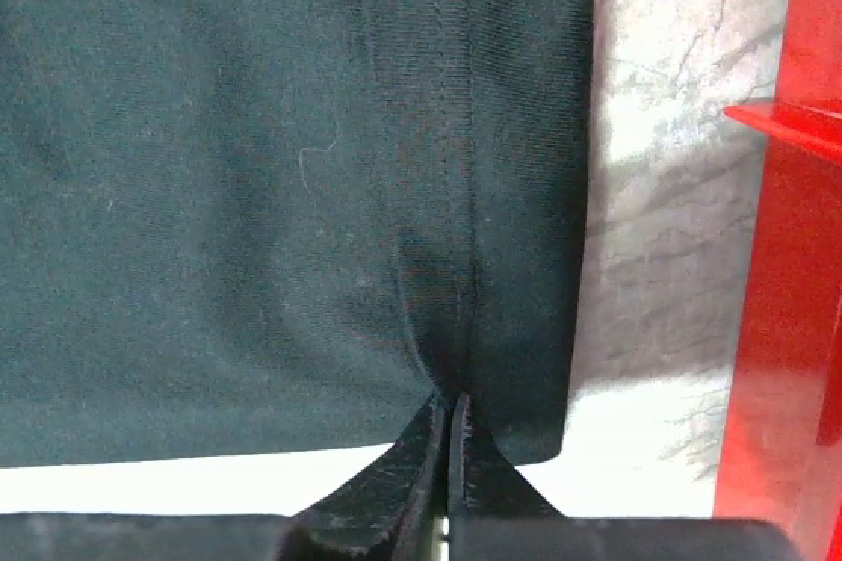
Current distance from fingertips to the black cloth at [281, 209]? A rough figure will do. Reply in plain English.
The black cloth at [281, 209] sits 6 centimeters from the gripper's fingertips.
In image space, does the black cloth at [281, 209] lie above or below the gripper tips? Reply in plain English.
In the image, the black cloth at [281, 209] is above the gripper tips.
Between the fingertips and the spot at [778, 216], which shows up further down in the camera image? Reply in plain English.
The fingertips are further down in the camera image.
